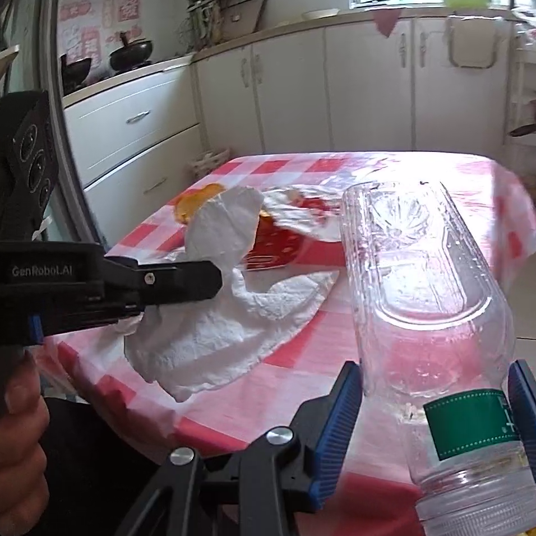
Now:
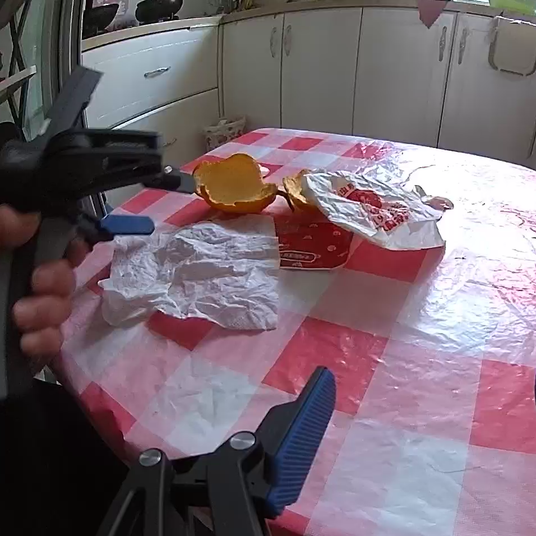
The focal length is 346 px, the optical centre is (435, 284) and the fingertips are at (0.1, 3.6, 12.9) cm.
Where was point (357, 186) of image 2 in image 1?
[307, 195]
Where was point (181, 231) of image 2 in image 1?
[171, 254]
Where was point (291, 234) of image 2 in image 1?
[257, 243]
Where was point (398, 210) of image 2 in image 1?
[339, 210]
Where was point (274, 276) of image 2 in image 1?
[242, 277]
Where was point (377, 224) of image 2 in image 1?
[318, 223]
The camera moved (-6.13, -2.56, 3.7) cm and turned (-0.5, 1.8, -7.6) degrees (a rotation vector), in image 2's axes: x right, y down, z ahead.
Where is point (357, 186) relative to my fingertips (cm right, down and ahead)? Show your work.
In image 1: (307, 195)
Lens distortion: too large to triangulate
Estimated depth ≈ 30.0 cm
Right of the camera ≈ -7.1 cm
Down from the camera ≈ -8.9 cm
From the fingertips = (right, down, depth) - fingertips = (-7.1, -8.9, 30.0) - (0.1, 3.6, 12.9) = (-7.2, -12.5, 17.1) cm
Between the fingers? no
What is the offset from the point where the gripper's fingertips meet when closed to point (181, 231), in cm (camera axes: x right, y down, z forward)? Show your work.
In image 1: (171, 254)
Lens distortion: too large to triangulate
Estimated depth ≈ 24.1 cm
Right of the camera ≈ -22.4 cm
Down from the camera ≈ -4.6 cm
From the fingertips = (right, down, depth) - fingertips = (-22.4, -4.6, 24.1) - (0.1, 3.6, 12.9) = (-22.5, -8.2, 11.2) cm
Between the fingers? no
